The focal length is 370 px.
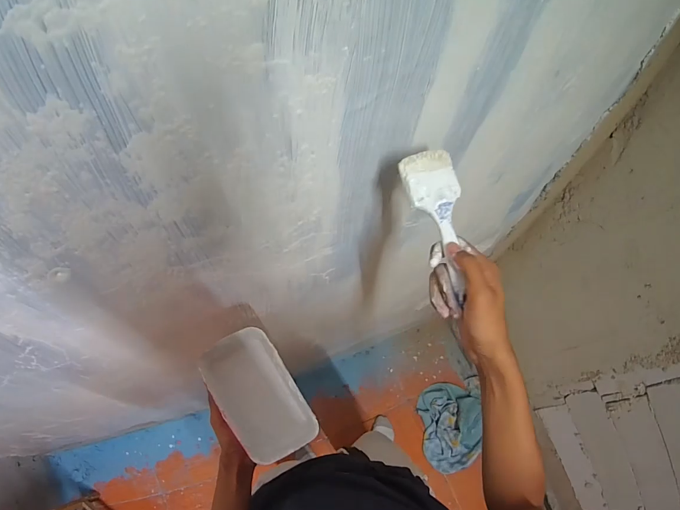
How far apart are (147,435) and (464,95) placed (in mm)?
1750

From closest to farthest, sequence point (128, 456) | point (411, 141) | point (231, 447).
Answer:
point (411, 141), point (231, 447), point (128, 456)

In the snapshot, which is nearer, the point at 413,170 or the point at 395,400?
the point at 413,170

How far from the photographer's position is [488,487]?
14.75 inches

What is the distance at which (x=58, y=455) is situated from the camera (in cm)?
122.8

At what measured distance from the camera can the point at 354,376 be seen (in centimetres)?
156.2

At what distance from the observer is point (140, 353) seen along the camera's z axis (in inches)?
23.18

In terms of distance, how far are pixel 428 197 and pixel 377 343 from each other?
51.78 inches

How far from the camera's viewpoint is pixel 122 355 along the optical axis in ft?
1.82

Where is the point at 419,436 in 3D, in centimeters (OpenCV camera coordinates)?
(34.9, 79.6, 143.0)

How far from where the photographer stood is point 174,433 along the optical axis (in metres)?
1.39

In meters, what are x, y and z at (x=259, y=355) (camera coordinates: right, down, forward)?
(-0.126, 0.157, 0.546)

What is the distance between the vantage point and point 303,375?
1590 millimetres

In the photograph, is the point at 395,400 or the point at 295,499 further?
the point at 395,400

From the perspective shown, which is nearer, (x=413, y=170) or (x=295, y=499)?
(x=413, y=170)

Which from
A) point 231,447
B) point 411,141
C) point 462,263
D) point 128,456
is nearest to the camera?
point 462,263

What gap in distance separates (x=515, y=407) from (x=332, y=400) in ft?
4.19

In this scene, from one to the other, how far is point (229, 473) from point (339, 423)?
3.570 ft

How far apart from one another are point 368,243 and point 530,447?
0.40 metres

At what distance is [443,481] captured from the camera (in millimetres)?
1259

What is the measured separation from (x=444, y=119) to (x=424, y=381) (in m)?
1.43

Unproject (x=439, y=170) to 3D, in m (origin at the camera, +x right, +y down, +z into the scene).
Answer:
(0.105, -0.091, 0.369)

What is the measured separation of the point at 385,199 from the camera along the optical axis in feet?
1.63
